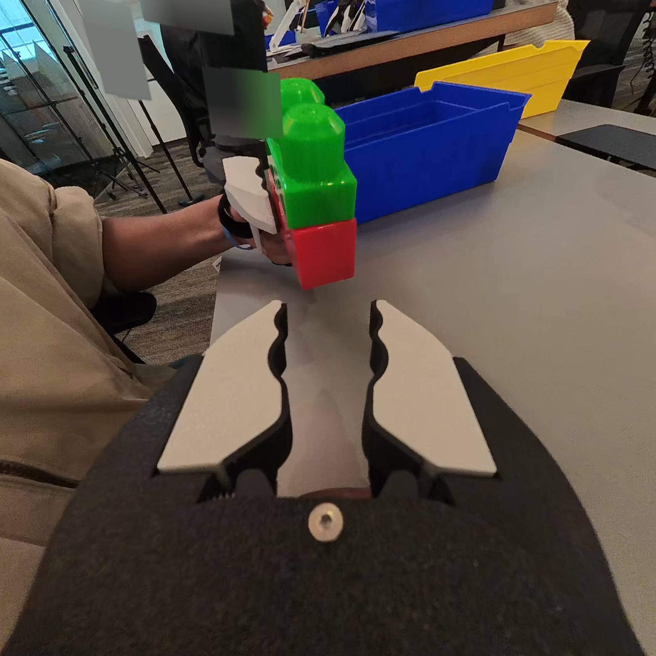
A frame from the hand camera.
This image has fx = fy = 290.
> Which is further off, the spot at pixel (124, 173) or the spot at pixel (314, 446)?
The spot at pixel (124, 173).
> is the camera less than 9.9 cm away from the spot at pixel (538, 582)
Yes.
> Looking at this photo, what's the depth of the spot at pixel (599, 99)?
~100.8 cm.
